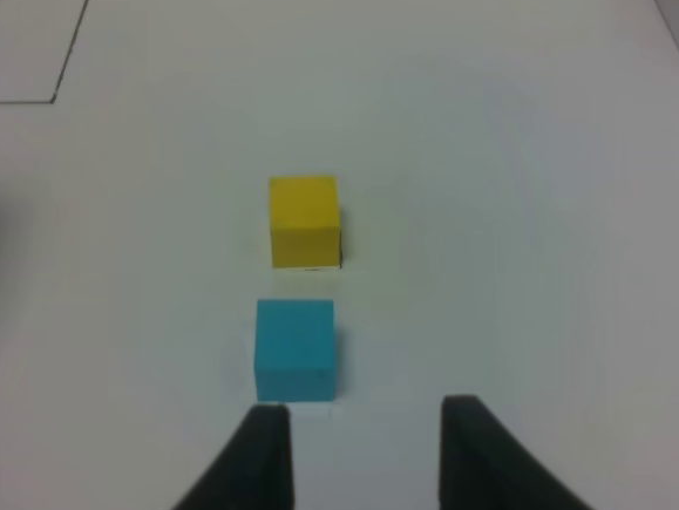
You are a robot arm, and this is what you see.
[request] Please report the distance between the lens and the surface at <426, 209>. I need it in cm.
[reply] 46.5 centimeters.
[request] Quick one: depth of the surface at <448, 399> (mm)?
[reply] 384 millimeters.
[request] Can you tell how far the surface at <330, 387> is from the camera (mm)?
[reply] 368 millimeters.
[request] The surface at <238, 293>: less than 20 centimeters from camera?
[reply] No.
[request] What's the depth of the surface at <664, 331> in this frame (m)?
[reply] 0.417 meters.
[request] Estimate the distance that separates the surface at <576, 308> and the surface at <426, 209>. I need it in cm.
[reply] 11.1 centimeters.
